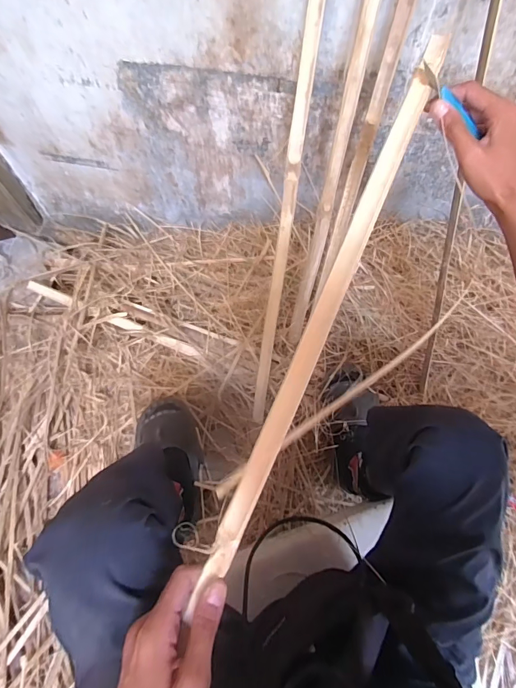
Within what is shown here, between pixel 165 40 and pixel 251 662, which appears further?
pixel 165 40

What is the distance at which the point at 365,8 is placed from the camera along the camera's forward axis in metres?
0.477

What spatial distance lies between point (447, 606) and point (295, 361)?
331mm

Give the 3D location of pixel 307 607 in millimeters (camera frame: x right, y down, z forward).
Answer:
(63, 317, 506)

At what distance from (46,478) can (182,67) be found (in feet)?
3.000

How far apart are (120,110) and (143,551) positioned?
2.666 feet

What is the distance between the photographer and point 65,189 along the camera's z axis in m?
1.071

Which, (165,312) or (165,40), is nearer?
(165,40)

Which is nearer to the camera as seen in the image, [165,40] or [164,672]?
[164,672]

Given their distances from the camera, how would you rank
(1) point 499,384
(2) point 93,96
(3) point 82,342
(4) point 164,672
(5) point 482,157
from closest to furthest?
(4) point 164,672, (5) point 482,157, (2) point 93,96, (1) point 499,384, (3) point 82,342

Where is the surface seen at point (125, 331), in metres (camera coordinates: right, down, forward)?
(-0.323, -0.040, 0.993)

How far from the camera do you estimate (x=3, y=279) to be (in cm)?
112.7

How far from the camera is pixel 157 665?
1.080ft

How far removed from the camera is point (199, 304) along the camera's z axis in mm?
1007

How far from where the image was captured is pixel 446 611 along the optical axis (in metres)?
0.446

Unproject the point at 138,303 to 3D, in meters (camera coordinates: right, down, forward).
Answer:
(-0.305, -0.113, 1.034)

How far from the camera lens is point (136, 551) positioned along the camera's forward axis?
39.8 cm

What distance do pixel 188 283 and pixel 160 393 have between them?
0.293m

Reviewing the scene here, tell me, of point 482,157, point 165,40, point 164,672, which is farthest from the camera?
point 165,40

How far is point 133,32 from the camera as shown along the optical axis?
0.647 m

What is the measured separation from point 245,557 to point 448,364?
60.6 cm

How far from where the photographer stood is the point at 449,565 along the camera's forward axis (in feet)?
1.438

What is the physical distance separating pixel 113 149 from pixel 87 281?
0.338m
